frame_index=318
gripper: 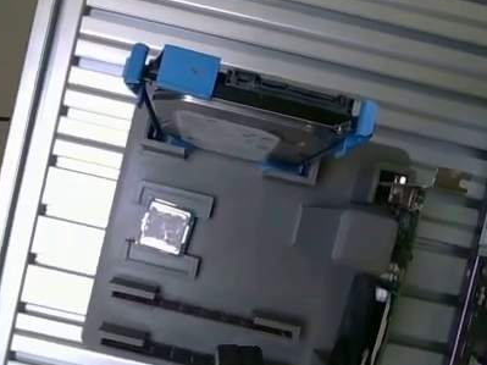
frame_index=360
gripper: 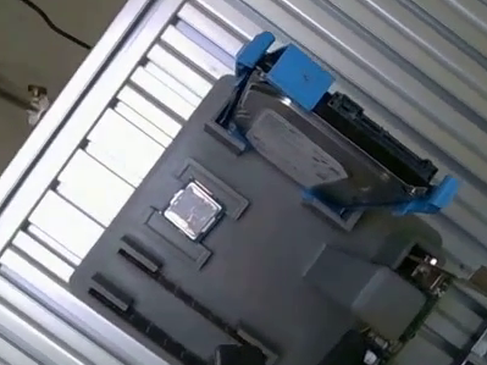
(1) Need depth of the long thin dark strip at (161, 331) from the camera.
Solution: 14.1 inches
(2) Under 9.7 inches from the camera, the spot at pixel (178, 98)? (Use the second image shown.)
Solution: no
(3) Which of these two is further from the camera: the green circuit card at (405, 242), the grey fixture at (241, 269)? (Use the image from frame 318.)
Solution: the grey fixture
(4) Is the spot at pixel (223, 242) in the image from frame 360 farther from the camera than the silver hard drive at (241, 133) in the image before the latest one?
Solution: yes
